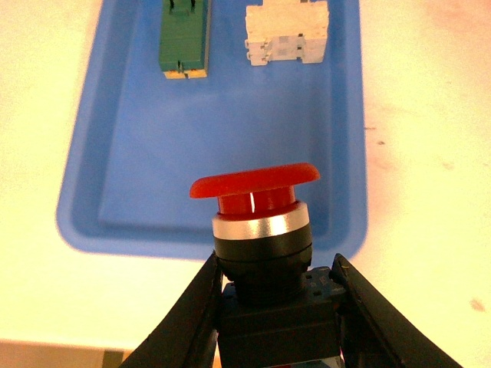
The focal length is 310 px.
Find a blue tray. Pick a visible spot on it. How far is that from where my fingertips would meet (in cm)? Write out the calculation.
Where the fingertips would meet: at (272, 253), depth: about 10.2 cm
Blue tray: at (152, 133), depth: about 29.8 cm
Ahead = object depth - fingertip depth = 29.8 - 10.2 = 19.6 cm
Right of the fingertips: about -10.0 cm
Down from the fingertips: about -7.5 cm
Straight-line distance = sqrt(ahead^2 + right^2 + down^2) = sqrt(19.6^2 + (-10.0)^2 + (-7.5)^2) = 23.2 cm
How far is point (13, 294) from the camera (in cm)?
27.2
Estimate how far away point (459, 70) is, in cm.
28.6
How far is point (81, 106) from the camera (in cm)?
27.8
